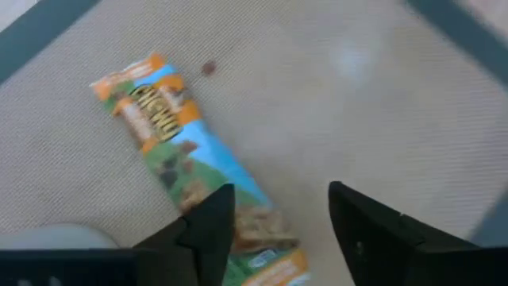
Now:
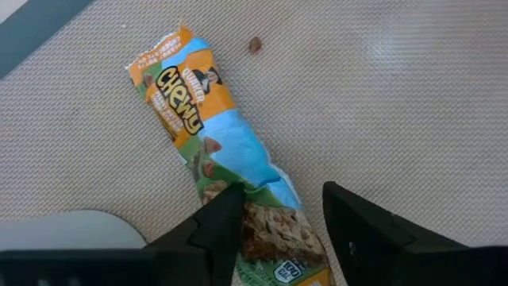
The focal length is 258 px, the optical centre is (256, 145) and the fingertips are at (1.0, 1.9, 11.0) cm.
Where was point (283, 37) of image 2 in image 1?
[233, 61]
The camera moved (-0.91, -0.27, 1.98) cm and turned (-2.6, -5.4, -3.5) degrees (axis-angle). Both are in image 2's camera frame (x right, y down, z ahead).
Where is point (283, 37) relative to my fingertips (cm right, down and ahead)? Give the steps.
Same point in image 1: (233, 61)
Lens distortion: small
With the camera's turn undone = (233, 61) rotated by (2.6, 5.4, 3.5) degrees = (263, 48)
Parallax in x = 263 − 283 = -20 px
Pixels from centre = 263 − 256 = 7 px
Depth = (focal length × move right − pixels from centre × move ahead) / parallax = (258 × (-0.91) − 7 × 1.98) / (-20) = (-234.78 − 13.86) / (-20) = -248.64 / (-20) = 12.4 cm
Right of the camera = (x − centre x) × depth / focal length = (283 − 256) × 12.4 / 258 = 1.3 cm
Down from the camera = (y − centre y) × depth / focal length = (37 − 145) × 12.4 / 258 = -5.2 cm
From the fingertips = (right, down, depth) − fingertips = (1.3, -5.2, 12.4) − (1.0, 1.9, 11.0) = (0.3, -7.1, 1.4) cm
Between the fingers? no
